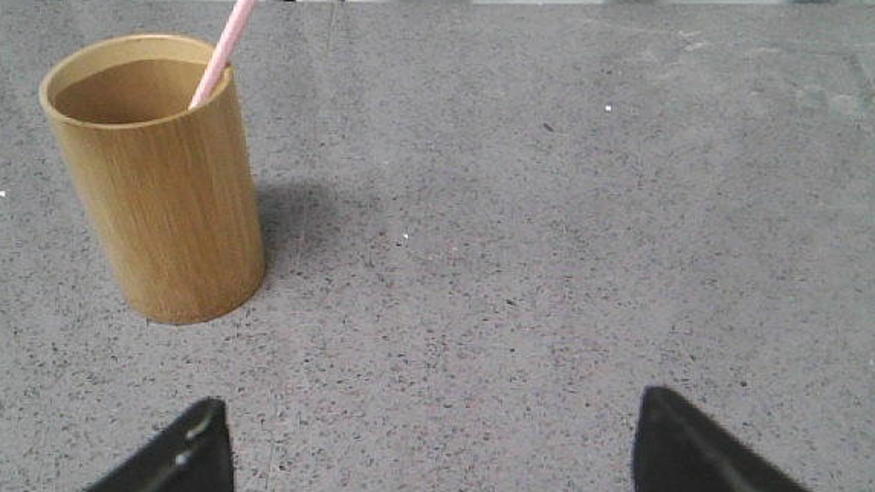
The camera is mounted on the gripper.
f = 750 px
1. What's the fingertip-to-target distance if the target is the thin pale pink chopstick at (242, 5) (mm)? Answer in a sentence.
The gap is 267 mm.
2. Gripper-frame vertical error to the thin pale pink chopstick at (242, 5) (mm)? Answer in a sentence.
Move 52 mm up.
